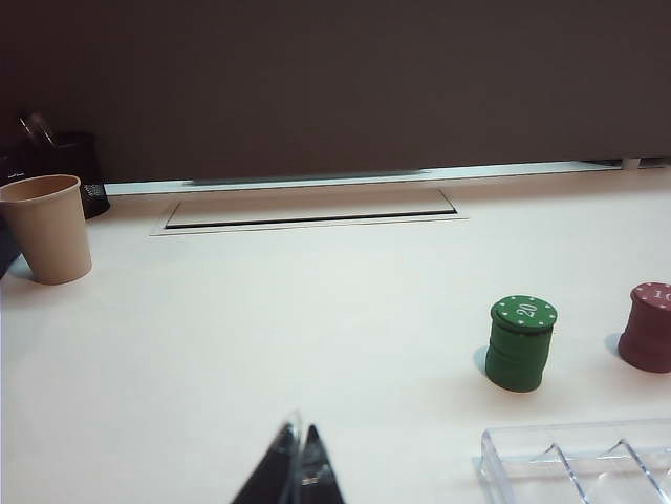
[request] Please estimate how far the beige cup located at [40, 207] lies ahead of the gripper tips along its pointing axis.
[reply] 13.0in.
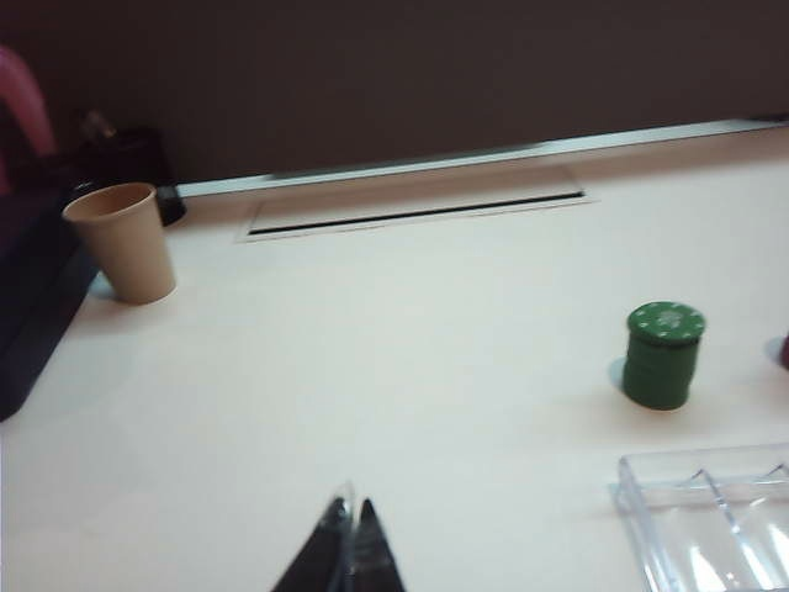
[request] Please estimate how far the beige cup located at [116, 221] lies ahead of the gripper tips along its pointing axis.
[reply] 14.4in.
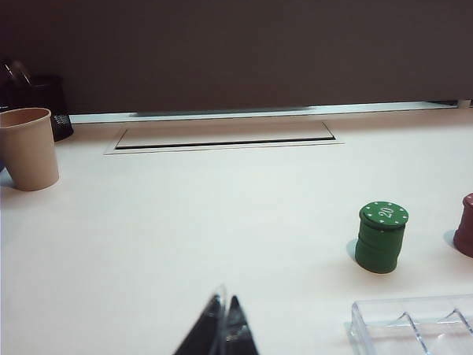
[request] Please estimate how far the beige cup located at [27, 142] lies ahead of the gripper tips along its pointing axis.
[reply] 13.0in.
